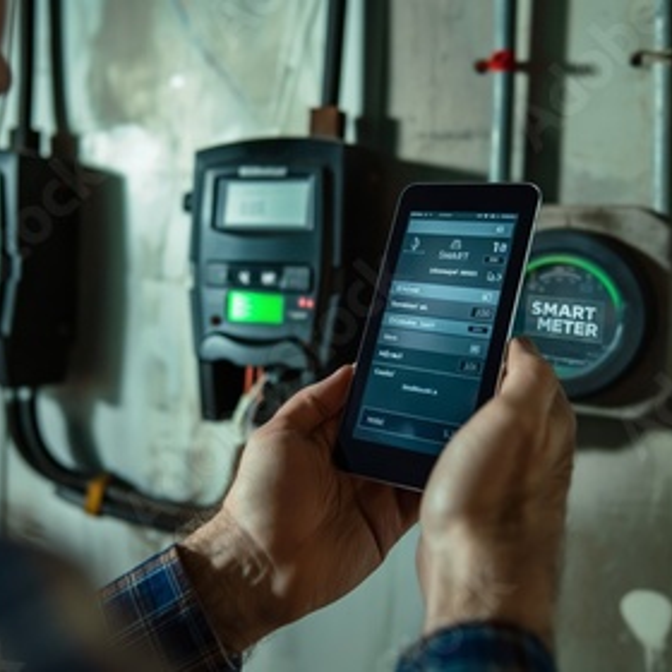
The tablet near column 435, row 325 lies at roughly seventy-four centimetres from the camera.
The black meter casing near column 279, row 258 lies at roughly one hundred three centimetres from the camera.
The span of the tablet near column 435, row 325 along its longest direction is twenty centimetres.
